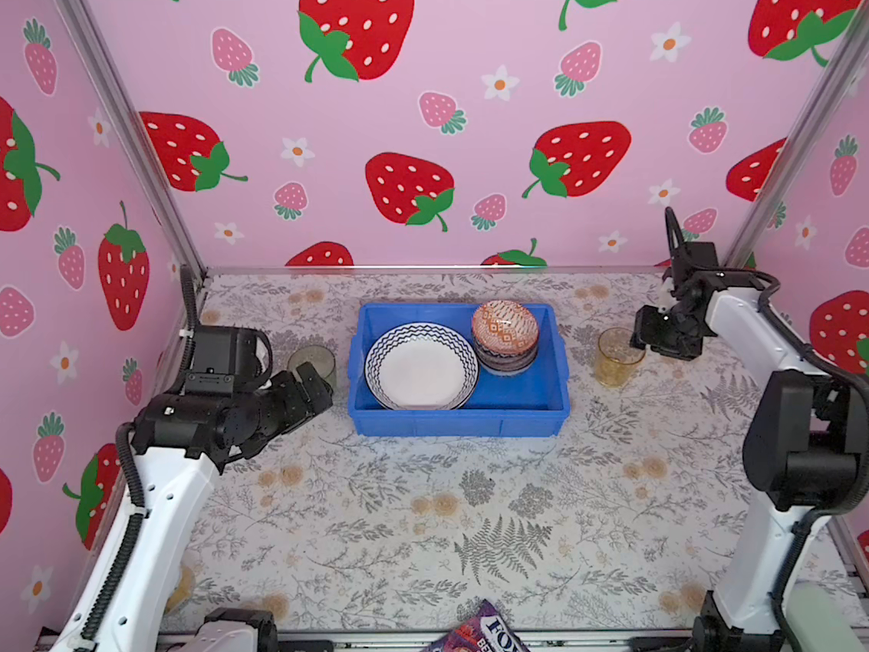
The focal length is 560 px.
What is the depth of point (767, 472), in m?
0.555
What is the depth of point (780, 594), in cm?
61.8
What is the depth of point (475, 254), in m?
1.247
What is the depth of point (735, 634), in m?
0.645
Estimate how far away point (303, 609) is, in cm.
81.2
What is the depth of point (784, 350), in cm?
58.8
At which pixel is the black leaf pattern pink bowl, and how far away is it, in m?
(509, 370), 0.994 m
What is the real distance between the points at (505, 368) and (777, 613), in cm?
50.8
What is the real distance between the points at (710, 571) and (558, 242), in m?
0.692
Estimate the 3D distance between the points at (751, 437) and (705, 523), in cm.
37.7
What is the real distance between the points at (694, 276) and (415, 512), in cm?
55.0
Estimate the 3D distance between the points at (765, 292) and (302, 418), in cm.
58.2
